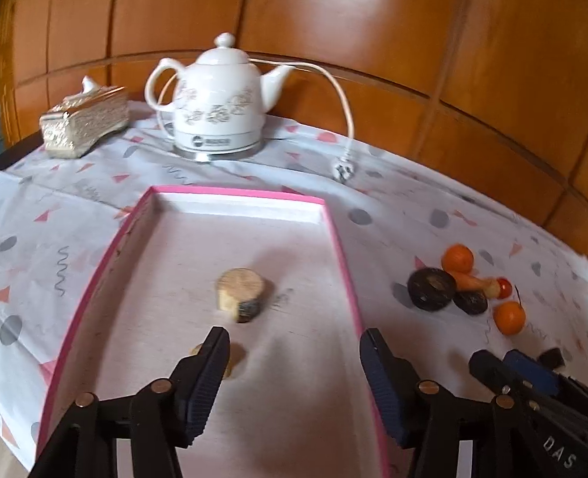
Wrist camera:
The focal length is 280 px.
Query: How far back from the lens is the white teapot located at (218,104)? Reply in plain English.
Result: Along the camera's viewing axis, the white teapot located at (218,104) is 33.7 centimeters out.
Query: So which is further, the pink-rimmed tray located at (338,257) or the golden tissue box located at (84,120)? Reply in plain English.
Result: Measured from the camera, the farther of the pink-rimmed tray located at (338,257) and the golden tissue box located at (84,120) is the golden tissue box.
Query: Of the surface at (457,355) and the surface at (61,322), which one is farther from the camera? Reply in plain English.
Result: Of the surface at (61,322) and the surface at (457,355), the more remote from the camera is the surface at (457,355).
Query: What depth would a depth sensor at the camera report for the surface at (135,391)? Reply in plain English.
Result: By my estimate, the surface at (135,391) is 13.0 centimeters from the camera.
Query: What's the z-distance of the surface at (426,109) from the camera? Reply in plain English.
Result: Relative to the camera, the surface at (426,109) sits at a depth of 42.4 centimeters.
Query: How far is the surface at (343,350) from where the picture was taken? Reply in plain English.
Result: The surface at (343,350) appears at a camera distance of 18.3 centimeters.
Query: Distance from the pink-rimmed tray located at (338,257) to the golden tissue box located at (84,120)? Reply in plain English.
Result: The actual distance between the golden tissue box located at (84,120) and the pink-rimmed tray located at (338,257) is close to 48.4 centimeters.
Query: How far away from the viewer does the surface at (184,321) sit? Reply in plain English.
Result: In camera coordinates, the surface at (184,321) has a depth of 17.8 centimeters.
